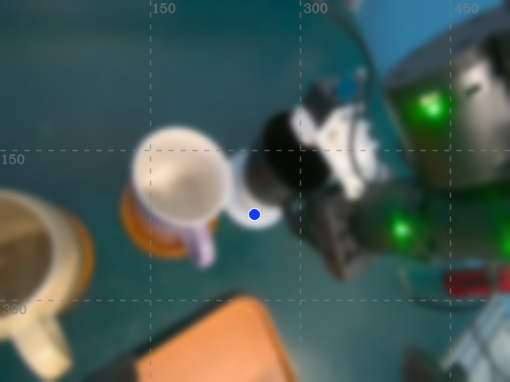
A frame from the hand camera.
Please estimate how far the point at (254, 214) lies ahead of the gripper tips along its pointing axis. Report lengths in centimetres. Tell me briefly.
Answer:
Close to 25.5 cm.
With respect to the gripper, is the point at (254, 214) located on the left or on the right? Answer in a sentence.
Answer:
For the point at (254, 214), it's left.
